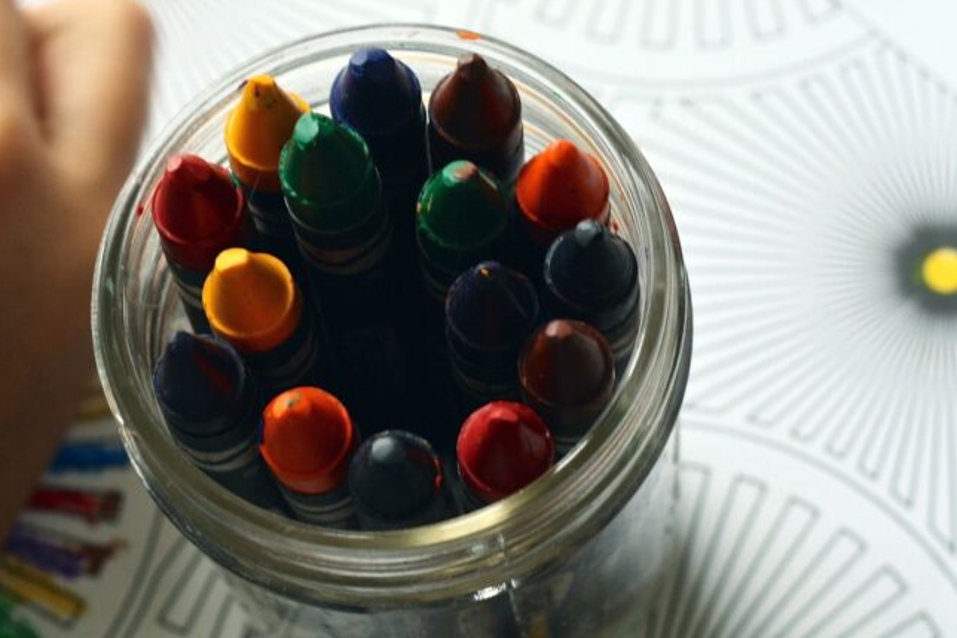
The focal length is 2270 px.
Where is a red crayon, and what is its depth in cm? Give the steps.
Location: (196, 225)
Endpoints: (195, 330), (198, 156)
Size in the image = sqrt((198 - 195)**2 + (330 - 156)**2) = 174 px
True size ~ 2.0 cm
Distance from the camera = focal length * true size / size in the image = 2270 * 2.0 / 174 = 26.1 cm
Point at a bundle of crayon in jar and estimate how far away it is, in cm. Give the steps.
Location: (388, 299)
Endpoints: (156, 378), (608, 226)
Size in the image = sqrt((608 - 156)**2 + (378 - 226)**2) = 477 px
True size ~ 5.5 cm
Distance from the camera = focal length * true size / size in the image = 2270 * 5.5 / 477 = 26.2 cm
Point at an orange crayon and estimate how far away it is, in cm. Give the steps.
Location: (262, 156)
Endpoints: (259, 76), (271, 253)
Size in the image = sqrt((271 - 259)**2 + (253 - 76)**2) = 177 px
True size ~ 2.1 cm
Distance from the camera = focal length * true size / size in the image = 2270 * 2.1 / 177 = 26.9 cm
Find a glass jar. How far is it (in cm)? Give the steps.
Location: (491, 548)
Endpoints: (176, 122), (623, 629)
Size in the image = sqrt((623 - 176)**2 + (629 - 122)**2) = 676 px
True size ~ 7.9 cm
Distance from the camera = focal length * true size / size in the image = 2270 * 7.9 / 676 = 26.5 cm
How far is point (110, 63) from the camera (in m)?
0.353
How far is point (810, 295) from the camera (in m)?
0.326
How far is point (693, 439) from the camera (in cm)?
31.8
